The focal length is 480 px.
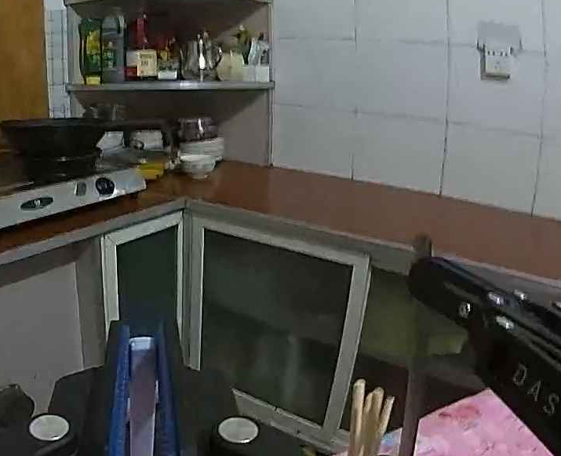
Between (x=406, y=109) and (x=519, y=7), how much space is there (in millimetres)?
538

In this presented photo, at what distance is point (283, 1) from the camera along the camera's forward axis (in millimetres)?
1668

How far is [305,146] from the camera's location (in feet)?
5.864

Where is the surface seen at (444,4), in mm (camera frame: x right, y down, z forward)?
(578, -699, 1407)

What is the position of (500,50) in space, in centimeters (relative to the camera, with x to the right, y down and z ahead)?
(73.7, -53.4, 136.4)

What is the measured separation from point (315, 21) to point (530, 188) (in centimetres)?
93.4

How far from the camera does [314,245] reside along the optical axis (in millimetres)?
1185

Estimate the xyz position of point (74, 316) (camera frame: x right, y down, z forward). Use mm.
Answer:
(-524, 235, 1161)

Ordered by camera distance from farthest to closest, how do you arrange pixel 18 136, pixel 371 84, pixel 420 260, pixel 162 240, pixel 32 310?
pixel 371 84 → pixel 162 240 → pixel 18 136 → pixel 32 310 → pixel 420 260

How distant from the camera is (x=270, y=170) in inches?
69.78

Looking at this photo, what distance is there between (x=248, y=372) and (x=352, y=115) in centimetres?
92.4

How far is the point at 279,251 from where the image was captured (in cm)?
126.0

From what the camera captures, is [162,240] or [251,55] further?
[251,55]

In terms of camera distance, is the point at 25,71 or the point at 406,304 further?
the point at 25,71

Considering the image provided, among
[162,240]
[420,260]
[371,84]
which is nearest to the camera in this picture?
[420,260]

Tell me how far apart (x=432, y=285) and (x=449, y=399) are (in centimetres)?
110.4

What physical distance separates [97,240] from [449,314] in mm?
1046

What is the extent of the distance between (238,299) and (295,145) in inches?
27.06

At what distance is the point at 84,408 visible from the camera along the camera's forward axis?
83mm

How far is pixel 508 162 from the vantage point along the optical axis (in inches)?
56.99

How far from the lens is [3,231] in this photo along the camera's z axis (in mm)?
943

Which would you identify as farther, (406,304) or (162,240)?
(162,240)

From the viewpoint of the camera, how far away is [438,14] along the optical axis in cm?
142.8
